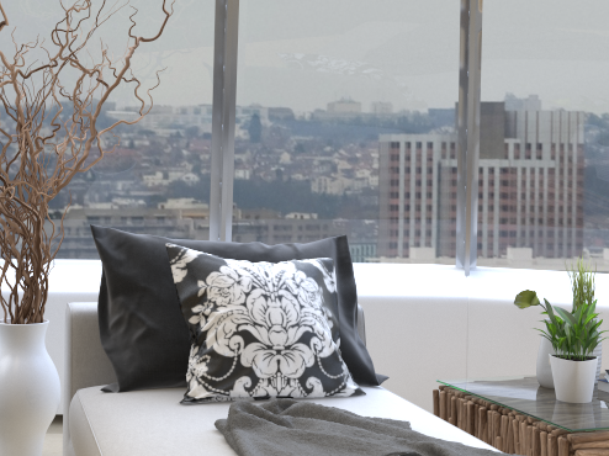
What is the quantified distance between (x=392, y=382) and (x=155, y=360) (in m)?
1.84

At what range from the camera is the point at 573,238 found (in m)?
5.55

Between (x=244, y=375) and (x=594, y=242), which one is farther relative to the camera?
(x=594, y=242)

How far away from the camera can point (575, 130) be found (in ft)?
17.6

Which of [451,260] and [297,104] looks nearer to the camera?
[297,104]

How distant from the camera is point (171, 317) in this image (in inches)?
150

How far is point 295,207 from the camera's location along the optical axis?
18.6 ft

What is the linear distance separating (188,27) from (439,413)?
228 cm

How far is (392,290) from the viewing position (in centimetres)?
535

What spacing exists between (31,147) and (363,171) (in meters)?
1.86

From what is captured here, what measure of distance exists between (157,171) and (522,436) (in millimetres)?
2545

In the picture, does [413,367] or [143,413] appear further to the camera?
[413,367]

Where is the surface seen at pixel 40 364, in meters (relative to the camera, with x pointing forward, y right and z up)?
(4.45, -1.08, -0.55)

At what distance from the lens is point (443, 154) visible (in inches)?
222

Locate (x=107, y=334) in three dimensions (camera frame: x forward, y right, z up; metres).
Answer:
(3.92, -0.70, -0.38)

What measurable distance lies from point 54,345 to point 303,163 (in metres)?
1.53

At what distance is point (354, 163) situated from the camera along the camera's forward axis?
5.62 meters

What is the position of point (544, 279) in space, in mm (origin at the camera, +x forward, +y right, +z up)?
(5405, 1167, -246)

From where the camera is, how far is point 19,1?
5193mm

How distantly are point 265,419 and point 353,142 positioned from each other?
8.86 feet

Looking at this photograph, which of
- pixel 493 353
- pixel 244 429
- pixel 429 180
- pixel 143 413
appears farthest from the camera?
pixel 429 180

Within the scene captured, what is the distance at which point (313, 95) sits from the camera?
216 inches

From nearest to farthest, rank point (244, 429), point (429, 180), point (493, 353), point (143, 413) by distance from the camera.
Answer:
point (244, 429), point (143, 413), point (493, 353), point (429, 180)
